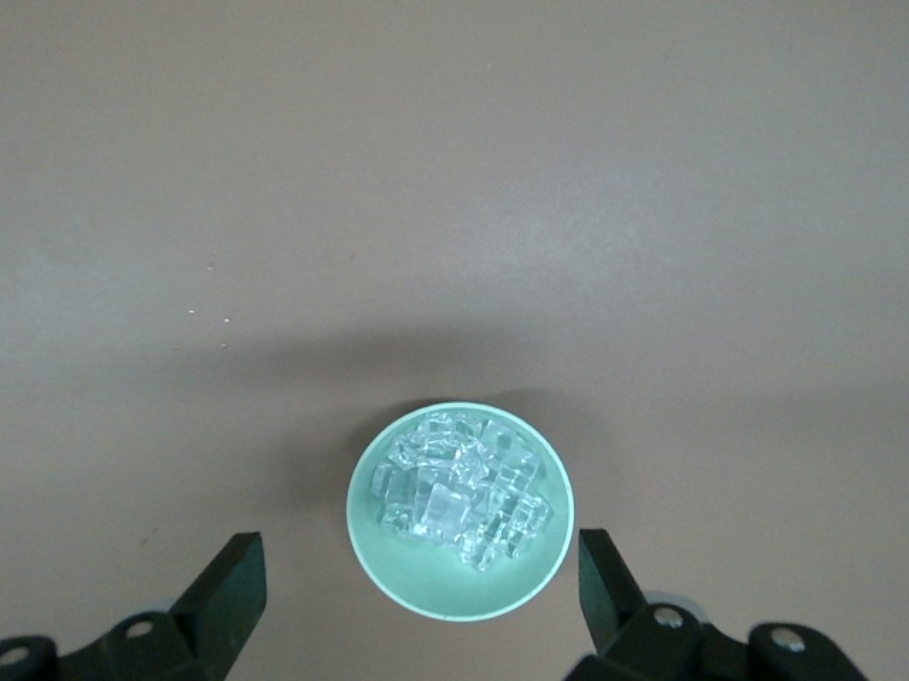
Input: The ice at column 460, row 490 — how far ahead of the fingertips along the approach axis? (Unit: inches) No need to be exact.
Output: Approx. 7 in
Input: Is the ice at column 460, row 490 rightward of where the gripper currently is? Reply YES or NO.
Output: YES
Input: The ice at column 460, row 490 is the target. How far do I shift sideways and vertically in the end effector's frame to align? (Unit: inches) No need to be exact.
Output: Right: 1 in, down: 2 in
